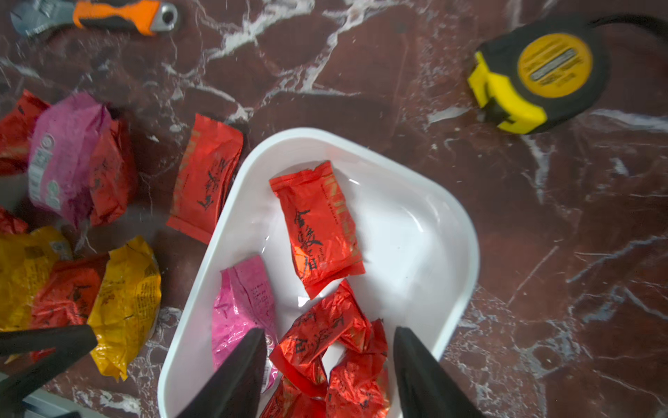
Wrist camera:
- Of the two, the surface at (585, 400) and the tape measure at pixel (535, 79), which is closest to the camera?
- the tape measure at pixel (535, 79)
- How far back from the lens is the surface at (392, 272)? Use cm.
- 20.9 centimetres
- Estimate depth: the surface at (49, 25). Use cm.
- 24.9 centimetres
